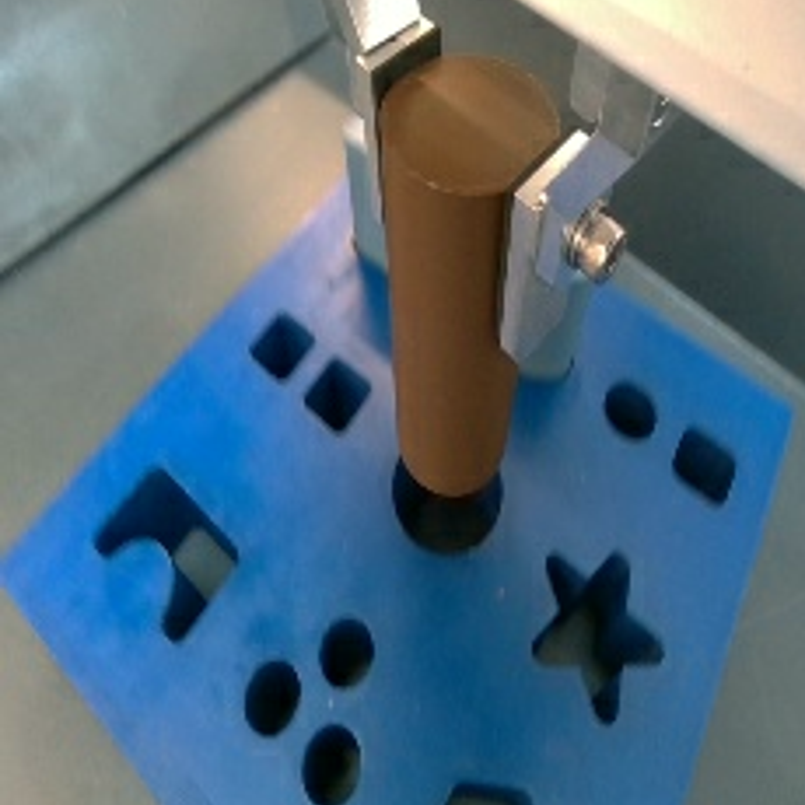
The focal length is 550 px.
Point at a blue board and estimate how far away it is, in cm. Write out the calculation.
Position in the image: (236, 586)
Endpoints: (106, 445), (718, 668)
Span in the image = √((718 − 106)² + (668 − 445)²) = 651 px
Real span ≈ 24.1 cm
Distance = focal length × real span / span in the image = 550 × 24.1 / 651 = 20.4 cm
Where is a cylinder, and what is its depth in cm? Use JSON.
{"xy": [460, 134], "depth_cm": 11.9}
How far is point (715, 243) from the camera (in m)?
0.303
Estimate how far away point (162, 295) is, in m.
0.318
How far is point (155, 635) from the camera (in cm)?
18.9
